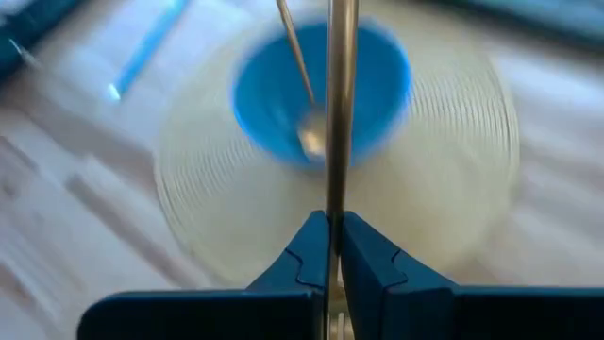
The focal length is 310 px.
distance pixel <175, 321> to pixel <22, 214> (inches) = 16.2
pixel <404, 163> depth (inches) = 11.4
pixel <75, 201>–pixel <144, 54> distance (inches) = 7.9
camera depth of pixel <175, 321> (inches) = 1.4
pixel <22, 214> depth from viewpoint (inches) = 12.8
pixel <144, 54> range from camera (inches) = 15.6
